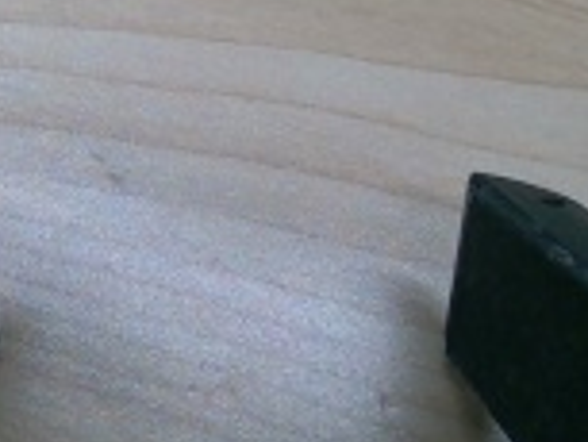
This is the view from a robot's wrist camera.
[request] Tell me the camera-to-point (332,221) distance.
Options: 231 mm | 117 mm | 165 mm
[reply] 117 mm
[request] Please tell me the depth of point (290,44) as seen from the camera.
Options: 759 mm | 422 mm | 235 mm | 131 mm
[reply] 131 mm
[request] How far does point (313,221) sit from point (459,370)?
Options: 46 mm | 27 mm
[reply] 27 mm
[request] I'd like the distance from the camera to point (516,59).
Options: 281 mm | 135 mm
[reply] 135 mm
